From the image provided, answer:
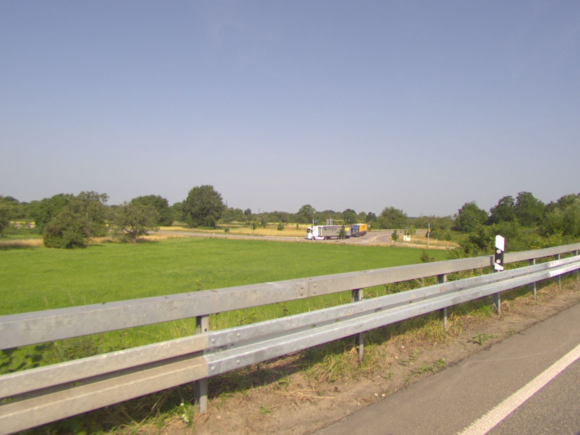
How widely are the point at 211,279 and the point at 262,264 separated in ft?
52.5

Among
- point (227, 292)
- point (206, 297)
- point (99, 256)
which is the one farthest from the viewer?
point (99, 256)

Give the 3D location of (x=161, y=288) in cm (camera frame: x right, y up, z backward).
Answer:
(-1182, -622, -3647)

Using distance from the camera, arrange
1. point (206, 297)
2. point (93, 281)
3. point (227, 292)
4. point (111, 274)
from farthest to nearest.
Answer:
point (111, 274)
point (93, 281)
point (227, 292)
point (206, 297)

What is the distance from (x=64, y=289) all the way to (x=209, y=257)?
31106 millimetres

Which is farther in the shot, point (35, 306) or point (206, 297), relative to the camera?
point (206, 297)

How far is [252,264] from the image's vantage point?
2233 inches

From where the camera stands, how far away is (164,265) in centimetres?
5267

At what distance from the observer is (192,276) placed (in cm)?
4380

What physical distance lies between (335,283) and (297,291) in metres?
6.66

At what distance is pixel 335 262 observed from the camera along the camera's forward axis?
205ft

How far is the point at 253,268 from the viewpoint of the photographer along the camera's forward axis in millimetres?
52157

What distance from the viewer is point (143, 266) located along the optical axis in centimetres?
5166

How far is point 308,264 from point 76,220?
47626 millimetres

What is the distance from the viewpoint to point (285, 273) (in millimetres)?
48113

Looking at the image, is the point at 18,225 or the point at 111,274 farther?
the point at 18,225

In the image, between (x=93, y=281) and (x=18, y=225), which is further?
(x=18, y=225)

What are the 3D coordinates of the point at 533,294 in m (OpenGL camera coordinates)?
(5.09, -1.56, -8.60)

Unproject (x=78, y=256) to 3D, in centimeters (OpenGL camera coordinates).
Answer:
(-3087, -552, -5781)

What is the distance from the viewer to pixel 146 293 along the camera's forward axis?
110 ft

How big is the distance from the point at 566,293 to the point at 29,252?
69953 mm

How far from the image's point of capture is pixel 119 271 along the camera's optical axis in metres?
45.8

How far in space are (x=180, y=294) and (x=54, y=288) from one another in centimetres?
1074
